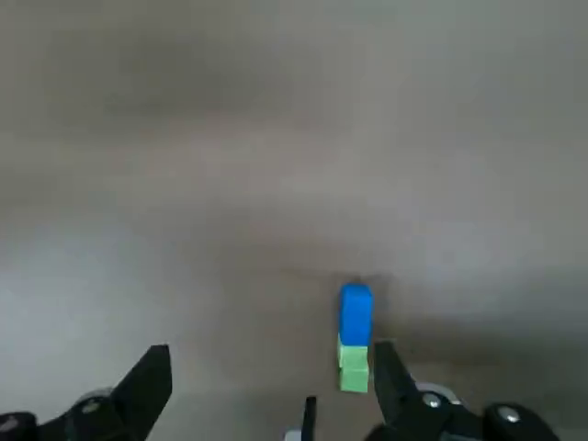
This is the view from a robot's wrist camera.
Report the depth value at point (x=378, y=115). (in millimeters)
237 millimeters.
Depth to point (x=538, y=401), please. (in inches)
11.0 inches.
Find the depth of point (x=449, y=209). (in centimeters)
24.9 centimeters.
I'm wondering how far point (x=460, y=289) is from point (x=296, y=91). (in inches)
7.3 inches.
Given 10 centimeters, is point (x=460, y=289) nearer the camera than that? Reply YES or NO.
NO.
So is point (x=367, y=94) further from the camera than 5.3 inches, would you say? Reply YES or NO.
YES.
